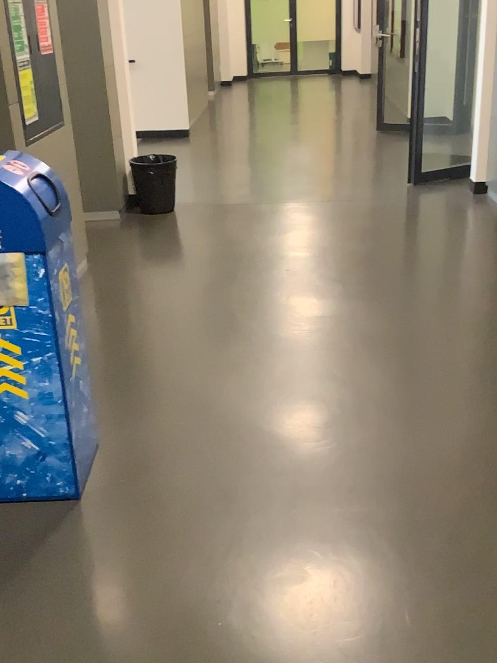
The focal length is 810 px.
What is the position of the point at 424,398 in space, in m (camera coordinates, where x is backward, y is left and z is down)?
(-3.23, -0.70, 0.27)

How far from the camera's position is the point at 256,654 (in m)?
1.99

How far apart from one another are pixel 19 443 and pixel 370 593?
1.17m

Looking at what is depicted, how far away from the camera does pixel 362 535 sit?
7.95 feet

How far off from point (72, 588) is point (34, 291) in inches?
34.4

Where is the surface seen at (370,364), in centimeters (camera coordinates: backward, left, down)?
(-355, -53, 14)

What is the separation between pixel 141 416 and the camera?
3.20 meters

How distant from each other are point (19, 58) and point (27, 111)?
294 mm

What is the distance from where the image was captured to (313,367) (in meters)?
3.54

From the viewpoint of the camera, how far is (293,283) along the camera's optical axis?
4.58 metres

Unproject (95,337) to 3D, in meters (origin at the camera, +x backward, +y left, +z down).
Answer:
(-3.98, 0.75, 0.03)

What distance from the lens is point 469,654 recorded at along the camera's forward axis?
6.45 ft

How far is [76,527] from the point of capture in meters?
2.52

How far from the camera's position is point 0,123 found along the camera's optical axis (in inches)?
151

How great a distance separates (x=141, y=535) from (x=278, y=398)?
100cm

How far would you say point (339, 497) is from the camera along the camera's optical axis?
2.62m
